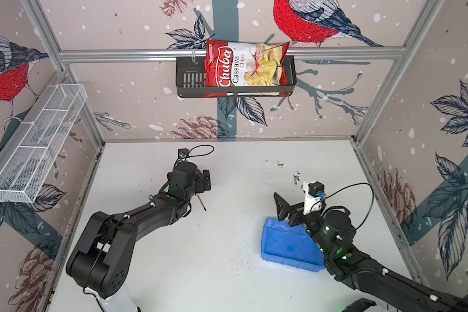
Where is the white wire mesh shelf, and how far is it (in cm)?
(19, 179), 70.9 cm
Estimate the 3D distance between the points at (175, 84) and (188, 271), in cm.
60.3
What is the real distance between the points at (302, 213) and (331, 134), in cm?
67.5
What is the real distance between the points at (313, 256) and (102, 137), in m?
1.010
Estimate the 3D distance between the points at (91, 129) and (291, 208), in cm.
91.9
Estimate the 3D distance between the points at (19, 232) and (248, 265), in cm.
68.6
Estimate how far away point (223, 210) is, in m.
1.009
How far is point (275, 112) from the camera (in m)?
1.188
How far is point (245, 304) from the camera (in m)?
0.814
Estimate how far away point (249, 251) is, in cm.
90.6
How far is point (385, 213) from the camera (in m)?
1.021
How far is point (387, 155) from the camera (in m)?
1.100
